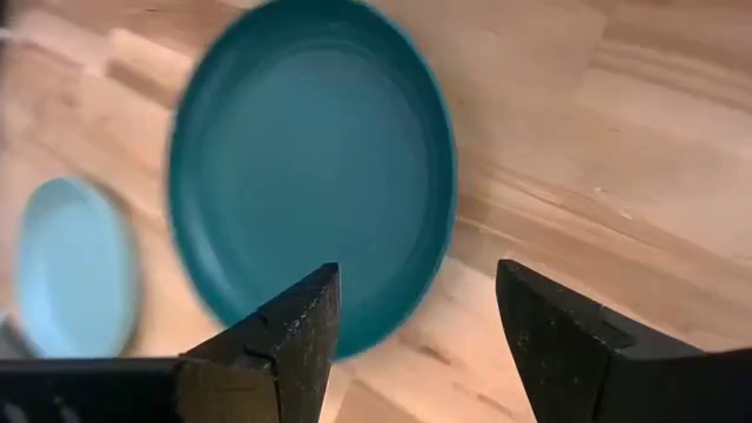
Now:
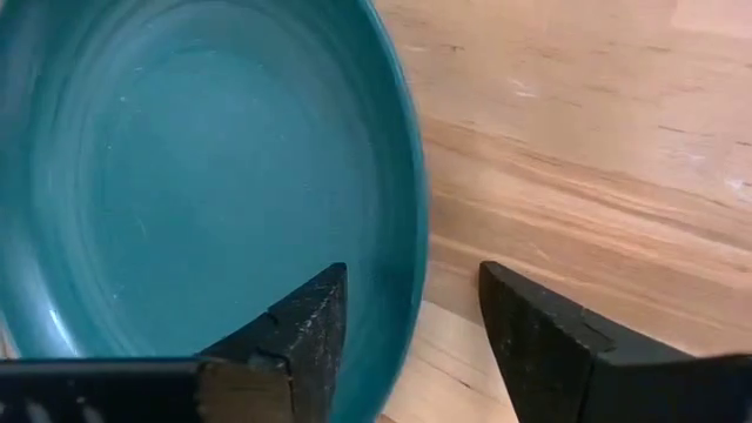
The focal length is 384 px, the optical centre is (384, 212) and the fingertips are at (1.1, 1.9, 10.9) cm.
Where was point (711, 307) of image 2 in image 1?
[582, 254]
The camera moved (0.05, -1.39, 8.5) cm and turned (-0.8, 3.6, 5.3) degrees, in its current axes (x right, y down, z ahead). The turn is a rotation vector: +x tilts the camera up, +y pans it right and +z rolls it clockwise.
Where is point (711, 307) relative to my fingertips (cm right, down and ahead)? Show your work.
Same point in image 1: (582, 254)
Lens distortion: small
Corrected for the turn = (582, 254) rotated by (0.8, -3.6, -5.3) degrees = (555, 231)
Disparity in x = 555 - 711 = -156 px
Pixels from centre = 555 - 384 = 171 px
Depth = (focal length · move right - pixels from centre · move ahead) / disparity = (384 · 0.05 - 171 · 8.5) / (-156) = (19.2 - 1453.5) / (-156) = -1434.3 / (-156) = 9.2 cm
Right of the camera = (x - centre x) · depth / focal length = (711 - 384) · 9.2 / 384 = 7.8 cm
Down from the camera = (y - centre y) · depth / focal length = (307 - 212) · 9.2 / 384 = 2.3 cm
From the fingertips = (right, down, depth) - fingertips = (7.8, 2.3, 9.2) - (1.1, 1.9, 10.9) = (6.7, 0.4, -1.7) cm
Between the fingers? no
